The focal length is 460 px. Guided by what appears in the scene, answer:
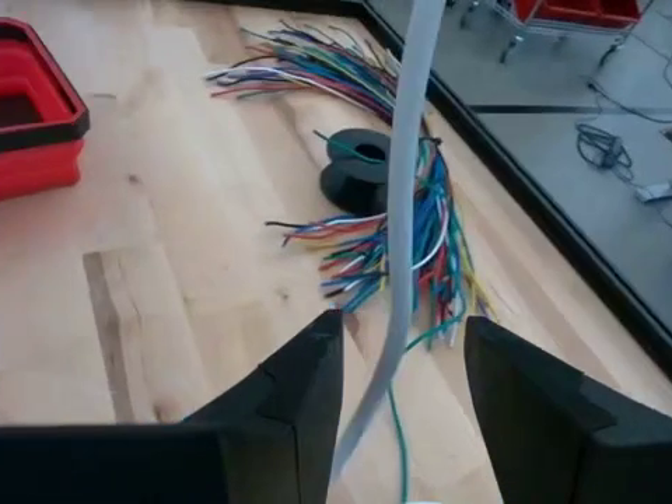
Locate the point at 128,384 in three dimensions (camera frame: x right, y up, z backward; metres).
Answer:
(-0.101, -0.065, -0.227)

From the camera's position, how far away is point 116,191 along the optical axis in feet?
0.996

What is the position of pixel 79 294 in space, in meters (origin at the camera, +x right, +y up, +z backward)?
(-0.137, -0.023, -0.251)

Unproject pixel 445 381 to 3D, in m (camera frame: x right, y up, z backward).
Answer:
(0.068, -0.080, -0.276)

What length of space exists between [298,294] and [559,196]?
6.343ft

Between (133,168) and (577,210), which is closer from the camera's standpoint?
(133,168)

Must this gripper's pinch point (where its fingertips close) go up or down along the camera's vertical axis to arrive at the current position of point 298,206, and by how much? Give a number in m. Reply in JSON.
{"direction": "up", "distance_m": 0.053}

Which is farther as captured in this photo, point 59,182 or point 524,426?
point 59,182

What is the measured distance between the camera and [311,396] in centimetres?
6.7

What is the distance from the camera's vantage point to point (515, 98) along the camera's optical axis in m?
2.446

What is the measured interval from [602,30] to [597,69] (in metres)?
0.327

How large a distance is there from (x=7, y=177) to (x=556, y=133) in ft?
8.249

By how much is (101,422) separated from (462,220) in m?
0.290

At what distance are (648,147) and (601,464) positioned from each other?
3122mm

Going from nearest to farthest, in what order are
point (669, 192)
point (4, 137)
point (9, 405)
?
point (9, 405) < point (4, 137) < point (669, 192)

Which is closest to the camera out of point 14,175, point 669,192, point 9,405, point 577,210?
point 9,405

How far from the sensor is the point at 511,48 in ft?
8.906

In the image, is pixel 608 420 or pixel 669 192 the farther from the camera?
pixel 669 192

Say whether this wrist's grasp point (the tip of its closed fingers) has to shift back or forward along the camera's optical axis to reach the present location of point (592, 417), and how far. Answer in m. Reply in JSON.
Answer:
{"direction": "back", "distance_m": 0.050}

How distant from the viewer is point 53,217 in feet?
0.913

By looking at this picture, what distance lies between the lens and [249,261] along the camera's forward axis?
29.5cm

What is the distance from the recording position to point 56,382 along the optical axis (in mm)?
220

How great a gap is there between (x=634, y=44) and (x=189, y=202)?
4890mm

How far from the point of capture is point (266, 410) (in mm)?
61

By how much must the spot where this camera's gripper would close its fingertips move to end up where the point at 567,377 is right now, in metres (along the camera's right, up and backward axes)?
(0.020, -0.001, 0.037)

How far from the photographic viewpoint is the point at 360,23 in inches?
23.00

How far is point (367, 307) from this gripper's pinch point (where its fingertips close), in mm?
189
